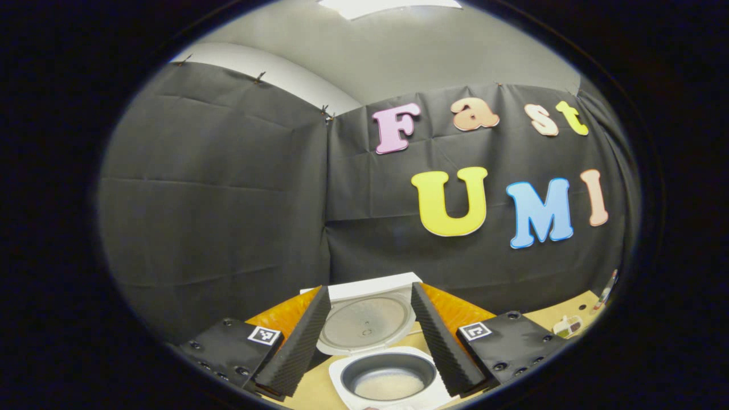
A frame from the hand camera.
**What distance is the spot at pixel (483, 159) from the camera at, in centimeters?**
66.6 cm

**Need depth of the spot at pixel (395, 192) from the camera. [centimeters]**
86.3 cm

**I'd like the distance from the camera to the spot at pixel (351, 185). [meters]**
1.001 m

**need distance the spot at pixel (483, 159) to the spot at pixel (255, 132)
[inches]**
42.6 in

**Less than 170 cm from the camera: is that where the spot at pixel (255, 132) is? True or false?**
true

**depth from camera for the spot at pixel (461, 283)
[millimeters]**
652 mm

